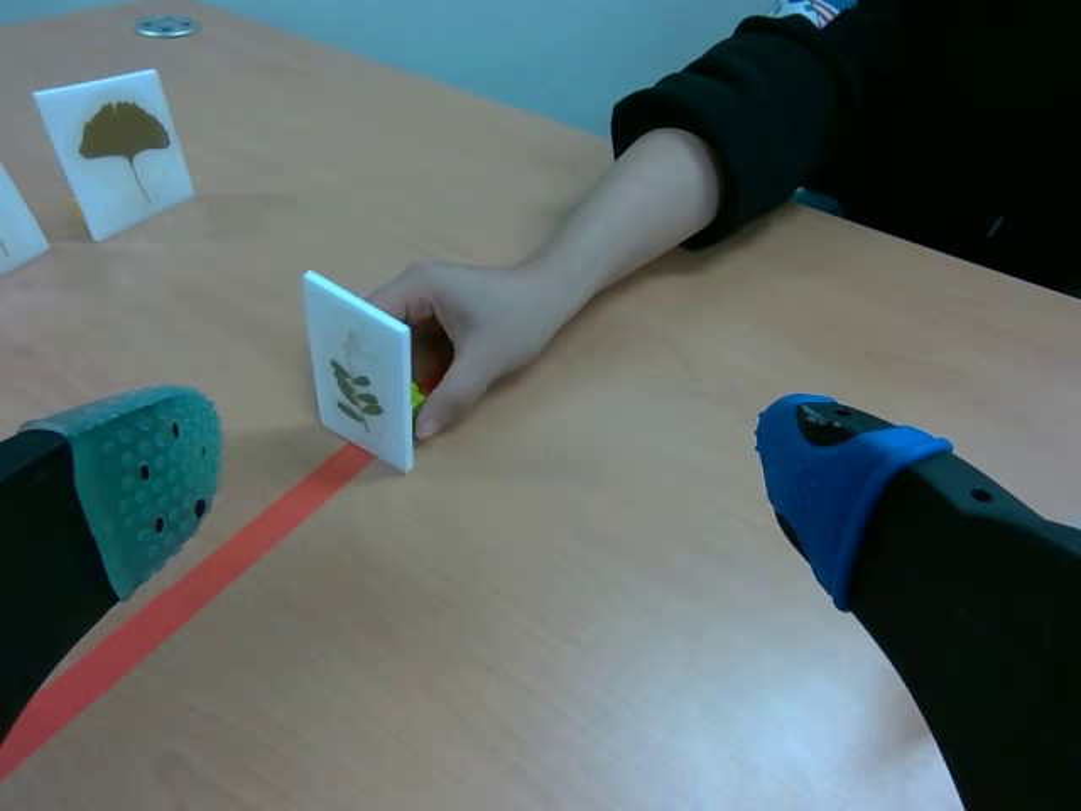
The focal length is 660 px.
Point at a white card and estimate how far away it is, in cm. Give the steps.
Position in the image: (110, 127)
Edges: (94, 82), (148, 217)
Size in the image = √((148 - 94)² + (217 - 82)²) = 145 px
Physical size ≈ 10.0 cm
Distance = focal length · physical size / size in the image = 660 · 10.0 / 145 = 45.5 cm
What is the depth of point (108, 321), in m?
0.43
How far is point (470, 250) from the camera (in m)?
0.51
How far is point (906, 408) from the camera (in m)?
0.42
